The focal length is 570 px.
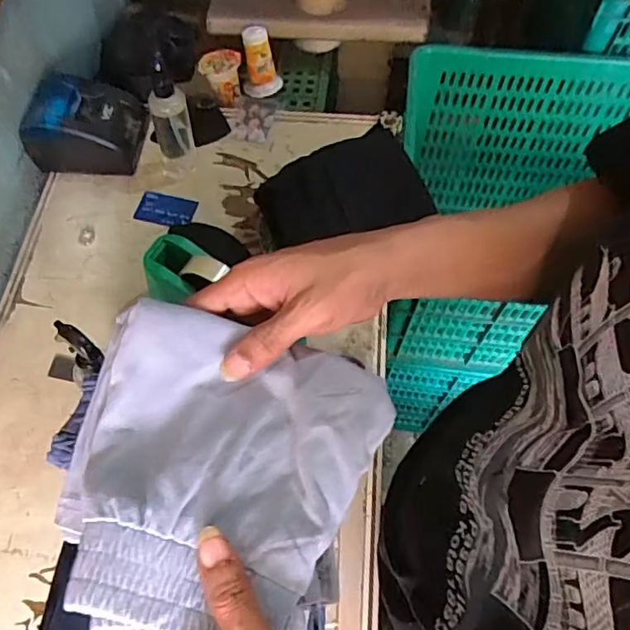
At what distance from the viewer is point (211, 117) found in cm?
88.7

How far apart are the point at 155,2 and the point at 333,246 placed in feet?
3.50

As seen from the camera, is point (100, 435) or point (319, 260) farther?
point (319, 260)

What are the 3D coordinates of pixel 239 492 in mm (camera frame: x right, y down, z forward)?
(-40, 93, 291)

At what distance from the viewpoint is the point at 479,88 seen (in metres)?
1.04

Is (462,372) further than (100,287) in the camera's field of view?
Yes

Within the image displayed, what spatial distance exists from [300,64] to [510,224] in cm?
78.9

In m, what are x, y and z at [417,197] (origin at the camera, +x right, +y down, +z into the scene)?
(0.131, -0.153, 0.775)

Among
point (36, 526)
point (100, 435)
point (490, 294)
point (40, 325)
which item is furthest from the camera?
point (40, 325)

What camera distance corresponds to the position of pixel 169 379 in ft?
1.03

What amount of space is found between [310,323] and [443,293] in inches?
4.37

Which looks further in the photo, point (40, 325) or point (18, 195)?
point (18, 195)

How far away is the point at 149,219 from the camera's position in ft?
2.62

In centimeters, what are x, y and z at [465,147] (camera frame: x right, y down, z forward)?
(28.5, -32.3, 115.6)

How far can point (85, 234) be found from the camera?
779 mm

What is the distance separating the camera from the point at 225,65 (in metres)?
0.94

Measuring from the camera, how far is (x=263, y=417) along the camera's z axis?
1.042 ft

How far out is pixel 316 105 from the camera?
3.415 feet

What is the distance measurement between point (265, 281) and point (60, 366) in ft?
1.48

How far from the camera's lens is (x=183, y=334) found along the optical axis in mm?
321

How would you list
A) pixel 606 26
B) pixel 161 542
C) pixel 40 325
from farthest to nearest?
1. pixel 606 26
2. pixel 40 325
3. pixel 161 542

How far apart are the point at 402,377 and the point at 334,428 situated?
0.87 m

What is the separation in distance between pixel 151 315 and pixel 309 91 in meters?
0.84
